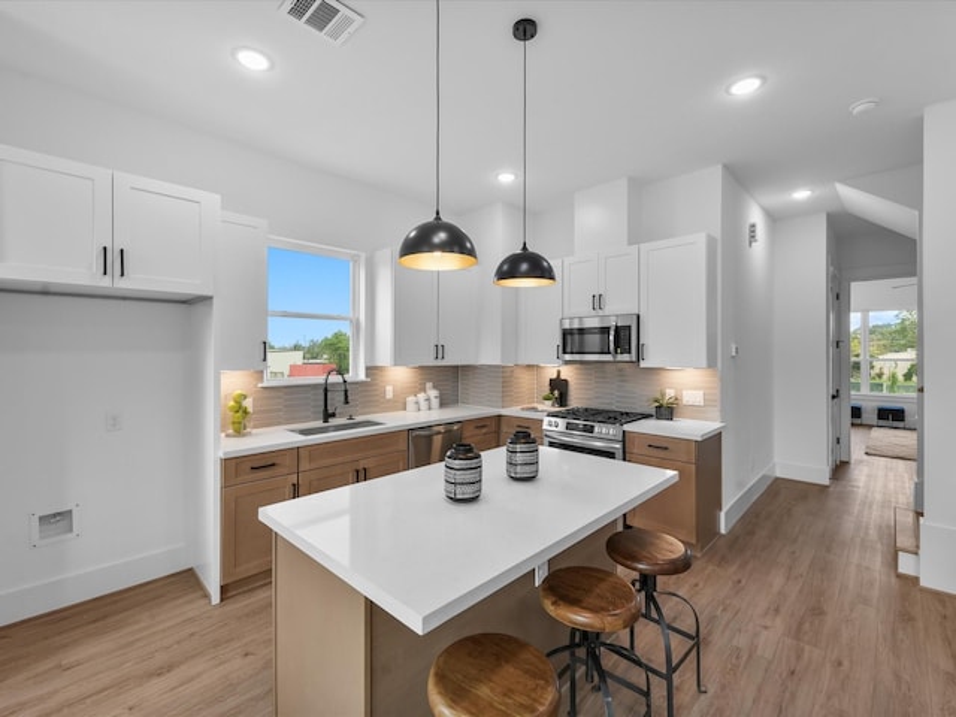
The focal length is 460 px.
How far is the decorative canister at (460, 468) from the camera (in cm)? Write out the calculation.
Edges: (463, 442), (463, 502)
Real size ≈ 23.2 cm
Size in pixels = 502 - 442 = 60 px
Distance from the camera = focal length · real size / size in pixels = 460 · 23.2 / 60 = 177.9 cm
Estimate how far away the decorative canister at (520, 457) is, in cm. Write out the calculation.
Edges: (522, 428), (522, 481)
Real size ≈ 23.7 cm
Size in pixels = 481 - 428 = 53 px
Distance from the camera = focal length · real size / size in pixels = 460 · 23.7 / 53 = 205.7 cm
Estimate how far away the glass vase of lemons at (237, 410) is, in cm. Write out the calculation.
Edges: (237, 391), (242, 434)
Real size ≈ 30.1 cm
Size in pixels = √((242 - 237)² + (434 - 391)²) = 43 px
Distance from the camera = focal length · real size / size in pixels = 460 · 30.1 / 43 = 322.0 cm
